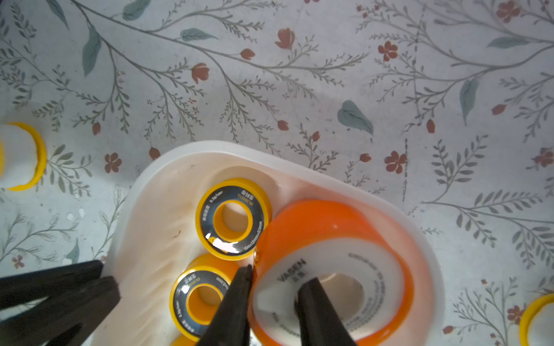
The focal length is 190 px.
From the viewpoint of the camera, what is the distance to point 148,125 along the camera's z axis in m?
0.168

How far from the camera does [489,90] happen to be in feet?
0.487

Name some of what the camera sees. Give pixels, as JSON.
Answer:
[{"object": "orange spool", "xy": [329, 228]}]

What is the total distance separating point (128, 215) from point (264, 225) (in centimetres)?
8.1

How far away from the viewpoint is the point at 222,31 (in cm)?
16.1

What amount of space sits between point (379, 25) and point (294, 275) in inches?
7.10

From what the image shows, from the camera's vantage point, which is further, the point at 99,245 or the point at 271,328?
the point at 99,245

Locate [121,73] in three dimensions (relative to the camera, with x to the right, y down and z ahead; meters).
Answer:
(-0.133, -0.078, 0.168)

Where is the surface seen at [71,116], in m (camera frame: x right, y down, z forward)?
(-0.180, -0.044, 0.172)

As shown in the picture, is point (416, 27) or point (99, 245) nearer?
point (416, 27)

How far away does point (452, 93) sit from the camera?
0.493 ft

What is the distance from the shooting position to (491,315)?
151 millimetres

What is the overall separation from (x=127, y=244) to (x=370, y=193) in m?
0.167

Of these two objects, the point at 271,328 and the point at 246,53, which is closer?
the point at 271,328

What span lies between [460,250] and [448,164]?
0.064m

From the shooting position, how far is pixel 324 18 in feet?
0.509

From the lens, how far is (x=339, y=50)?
155 mm

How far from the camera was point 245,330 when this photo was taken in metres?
0.073
